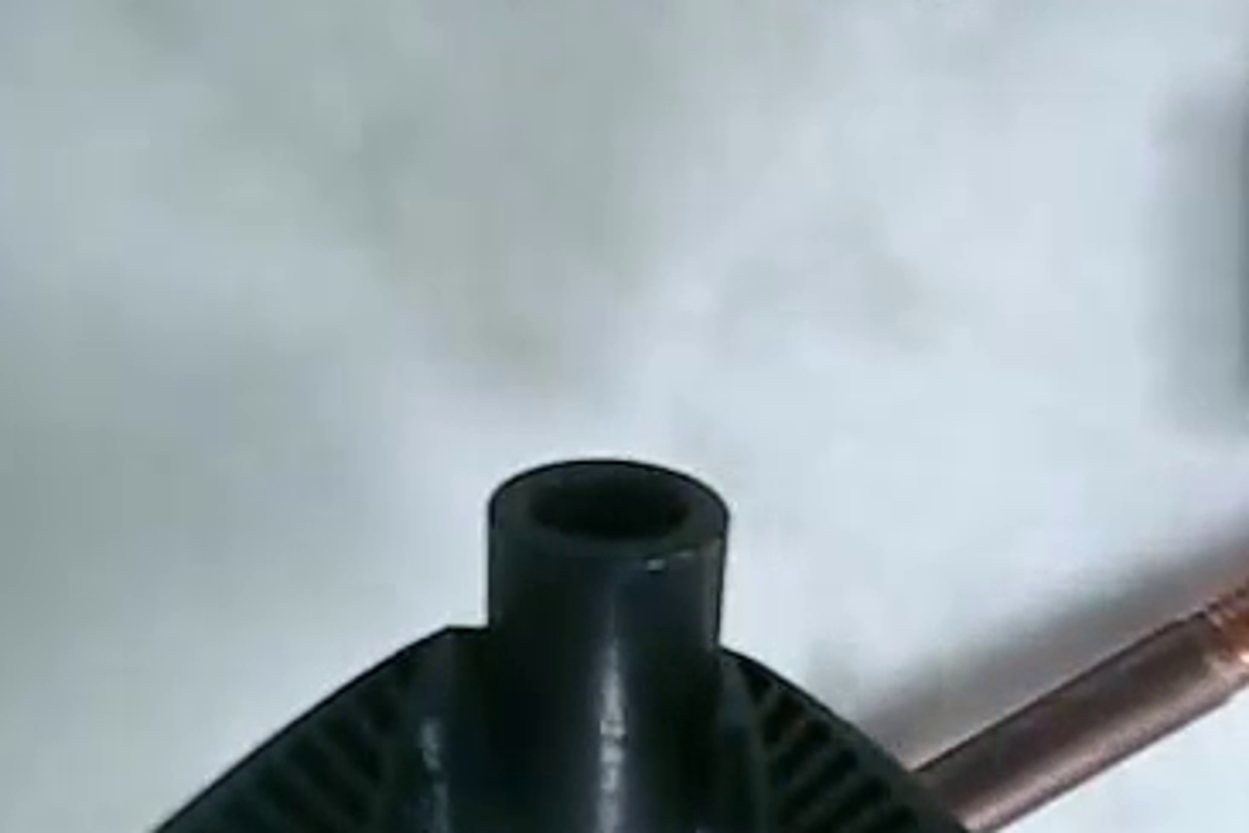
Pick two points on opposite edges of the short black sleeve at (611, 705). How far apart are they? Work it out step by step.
Physical span: about 2.1 cm
Opposite edges: (468, 698), (713, 710)
Span in the image = sqrt((713 - 468)^2 + (710 - 698)^2) = 245 px
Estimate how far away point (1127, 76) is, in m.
0.141
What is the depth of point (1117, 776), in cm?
17.0
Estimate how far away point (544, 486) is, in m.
0.127
